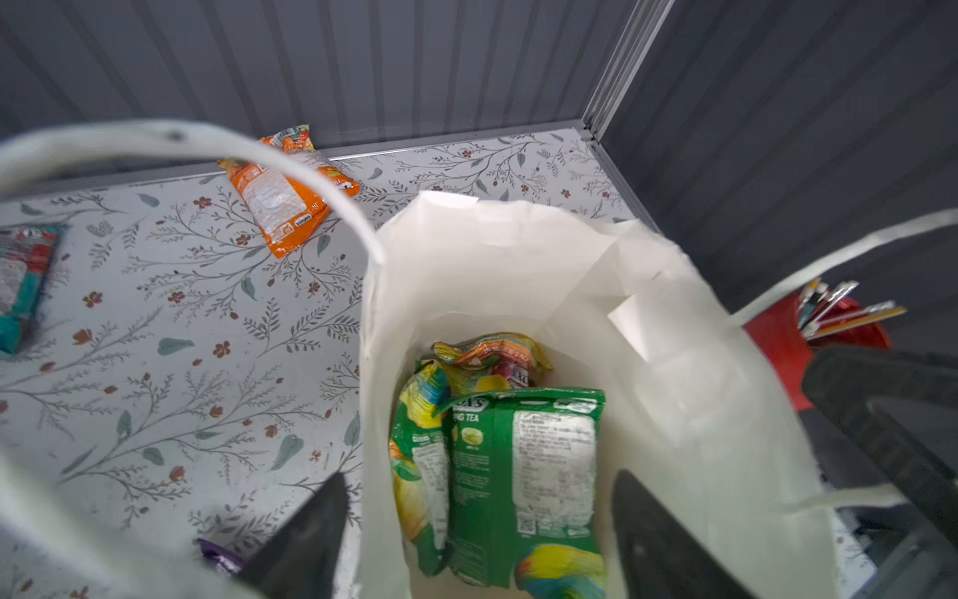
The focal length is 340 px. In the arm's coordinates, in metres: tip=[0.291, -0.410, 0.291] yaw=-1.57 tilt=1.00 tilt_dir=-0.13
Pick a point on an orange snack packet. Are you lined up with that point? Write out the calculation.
Orange snack packet: pixel (284, 204)
Going straight down, the gripper lands at: (430, 502)
Offset right in the picture ~ -0.191 m
Offset up in the picture ~ 0.301 m
Picture right, in the arm's axes = (cos(yaw), sin(yaw)) = (cos(-1.57), sin(-1.57)) = (0.001, -1.000)
Picture up, in the arm's axes = (-sin(yaw), cos(yaw)) = (1.000, 0.001)
Move = offset right * picture right + offset up * picture up = -0.191 * (0.001, -1.000) + 0.301 * (1.000, 0.001) = (0.301, 0.191) m
Goal = tip + move = (0.291, -0.410) + (0.301, 0.191) = (0.592, -0.219) m
Length of the move = sqrt(0.301**2 + 0.191**2) = 0.356 m
Lined up (within 0.02 m)? 0.356 >= 0.02, so no
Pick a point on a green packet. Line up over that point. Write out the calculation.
Green packet: pixel (524, 438)
Going straight down, the gripper lands at: (430, 502)
Offset right in the picture ~ 0.052 m
Offset up in the picture ~ 0.032 m
Picture right, in the arm's axes = (cos(yaw), sin(yaw)) = (cos(-1.57), sin(-1.57)) = (0.001, -1.000)
Picture up, in the arm's axes = (-sin(yaw), cos(yaw)) = (1.000, 0.001)
Move = offset right * picture right + offset up * picture up = 0.052 * (0.001, -1.000) + 0.032 * (1.000, 0.001) = (0.032, -0.052) m
Goal = tip + move = (0.291, -0.410) + (0.032, -0.052) = (0.323, -0.462) m
Length of the move = sqrt(0.032**2 + (-0.052)**2) = 0.061 m
Lined up before moving (within 0.02 m)? 0.061 >= 0.02, so no
